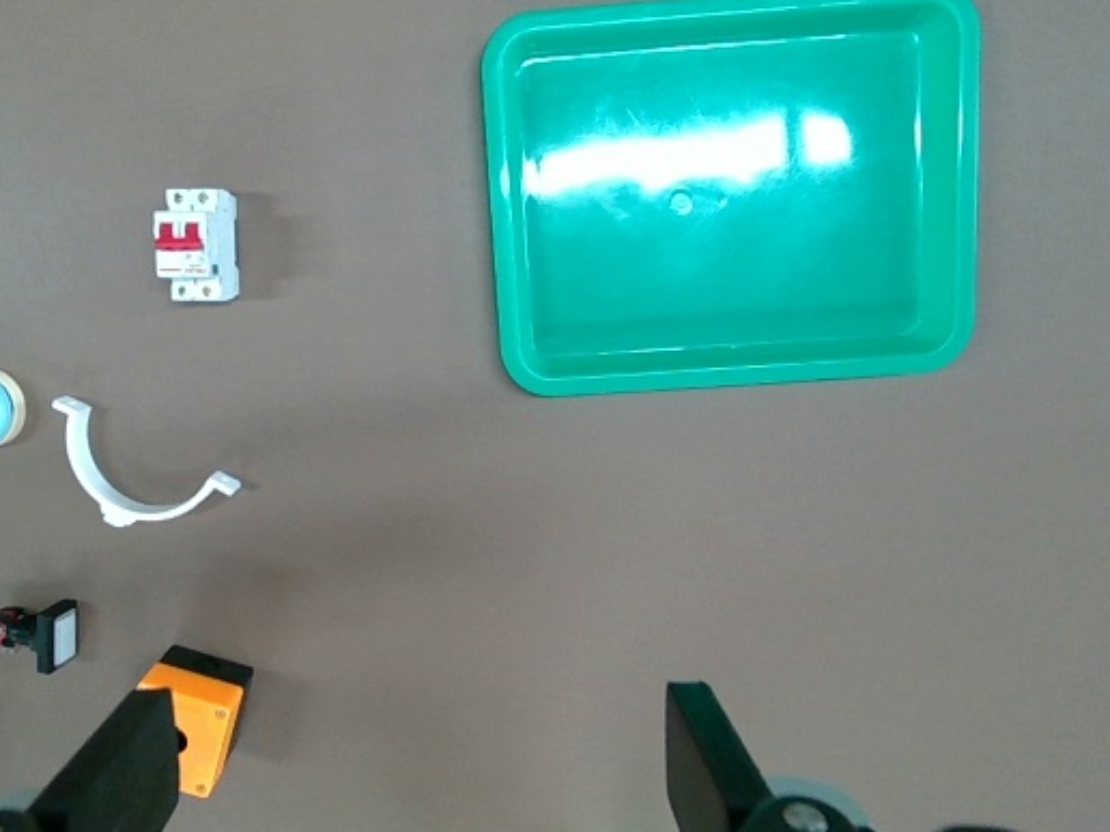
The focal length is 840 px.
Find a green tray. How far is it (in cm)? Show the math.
Location: (736, 177)
Opposite edges: (490, 205), (975, 172)
Span in pixels = sqrt((975 - 490)^2 + (205 - 172)^2) = 486 px
True span ≈ 33.6 cm
Depth = focal length * true span / span in pixels = 840 * 33.6 / 486 = 58.1 cm
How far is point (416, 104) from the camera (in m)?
0.600
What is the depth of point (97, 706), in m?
0.693
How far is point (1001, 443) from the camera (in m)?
0.620
